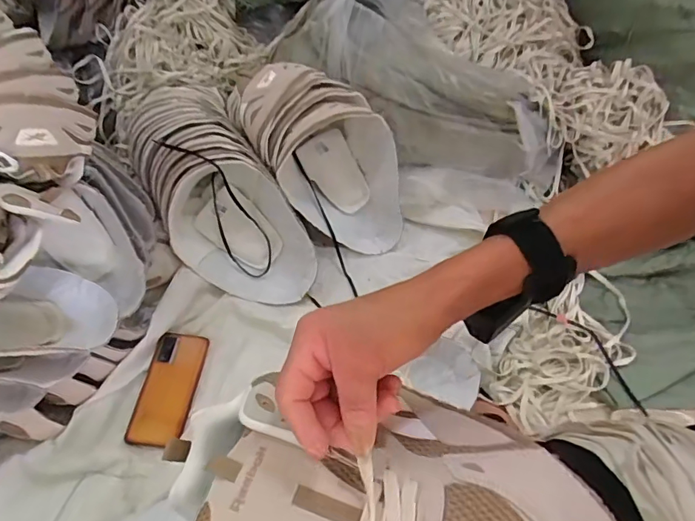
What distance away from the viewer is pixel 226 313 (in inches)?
28.85

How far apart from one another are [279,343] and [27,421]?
1.090 feet

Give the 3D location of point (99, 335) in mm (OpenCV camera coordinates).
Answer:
(-322, 97, 604)

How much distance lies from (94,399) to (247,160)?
1.322ft

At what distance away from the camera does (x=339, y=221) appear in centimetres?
80.8

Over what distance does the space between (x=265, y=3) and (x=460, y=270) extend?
3.229 ft

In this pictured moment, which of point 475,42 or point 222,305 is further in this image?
point 475,42

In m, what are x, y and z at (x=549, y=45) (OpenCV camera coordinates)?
(0.367, -0.392, 0.845)

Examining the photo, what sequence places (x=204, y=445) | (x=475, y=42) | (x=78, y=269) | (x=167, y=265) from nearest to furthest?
(x=204, y=445) < (x=78, y=269) < (x=167, y=265) < (x=475, y=42)

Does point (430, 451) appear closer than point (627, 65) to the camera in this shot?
Yes

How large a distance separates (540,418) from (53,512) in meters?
0.648

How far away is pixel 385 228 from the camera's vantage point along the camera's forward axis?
0.818 metres

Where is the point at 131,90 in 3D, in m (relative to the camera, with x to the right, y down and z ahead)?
(-0.411, -0.324, 0.885)

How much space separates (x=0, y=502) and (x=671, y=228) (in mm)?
772

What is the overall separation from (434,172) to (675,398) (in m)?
0.505

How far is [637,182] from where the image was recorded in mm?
260

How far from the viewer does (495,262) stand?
262mm

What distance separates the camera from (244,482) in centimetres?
27.7

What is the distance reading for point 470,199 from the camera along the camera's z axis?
85.1cm

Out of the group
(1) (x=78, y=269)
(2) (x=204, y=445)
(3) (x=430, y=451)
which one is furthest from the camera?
(1) (x=78, y=269)

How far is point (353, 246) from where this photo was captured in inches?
31.57

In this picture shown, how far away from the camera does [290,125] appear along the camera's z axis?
0.738 m

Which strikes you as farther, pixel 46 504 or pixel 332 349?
pixel 46 504
